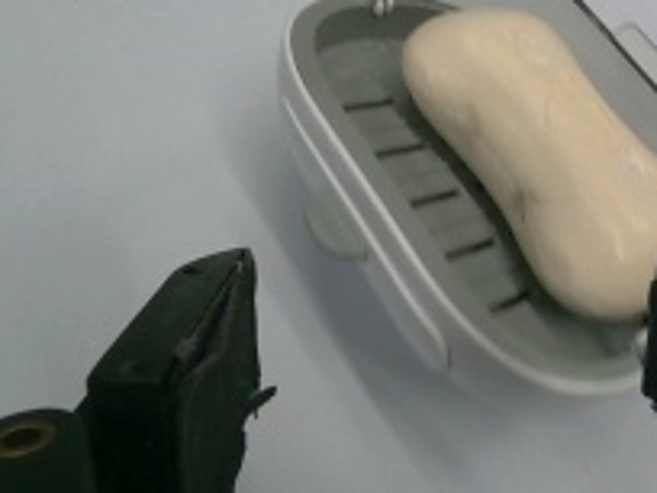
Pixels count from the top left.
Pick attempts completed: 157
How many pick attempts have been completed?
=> 157 pick attempts have been completed.
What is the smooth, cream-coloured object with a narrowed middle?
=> It is a bar of soap.
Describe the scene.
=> A cream-coloured bar of soap rests in a grey and white soap dish on a plain pale surface. Dark gripper fingers show at the lower left and right edges of the view.
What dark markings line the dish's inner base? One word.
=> Slots
Which is at a greater distance from the camera, the spot at pixel (x=149, y=14) or the spot at pixel (x=391, y=130)? Format: JSON
=> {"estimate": "spot at pixel (x=149, y=14)"}
